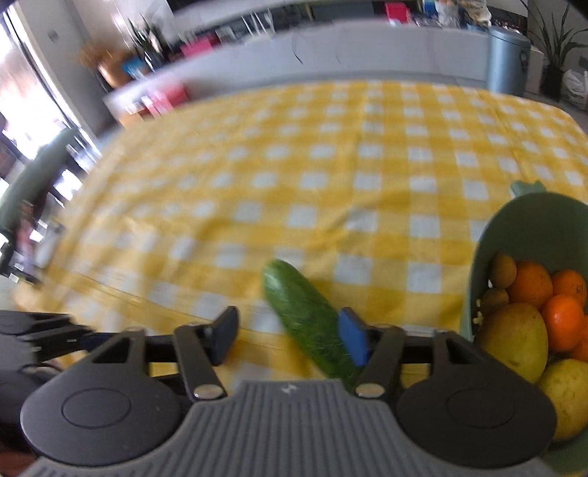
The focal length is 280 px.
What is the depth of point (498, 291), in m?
0.160
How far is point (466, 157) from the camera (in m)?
0.271
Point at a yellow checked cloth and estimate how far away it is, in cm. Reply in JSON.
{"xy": [374, 186], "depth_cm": 27.8}
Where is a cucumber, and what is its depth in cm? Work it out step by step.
Position in the image: (309, 318)
Opposite edges: (294, 338), (333, 307)
Size in pixels = √((333 − 294)² + (338 − 307)²) = 50 px
Actual size ≈ 3.4 cm
Distance from the camera = focal length × actual size ÷ size in pixels = 280 × 3.4 ÷ 50 = 19.0 cm
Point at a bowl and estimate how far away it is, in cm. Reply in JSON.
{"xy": [513, 234], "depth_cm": 15.0}
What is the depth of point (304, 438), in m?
0.040
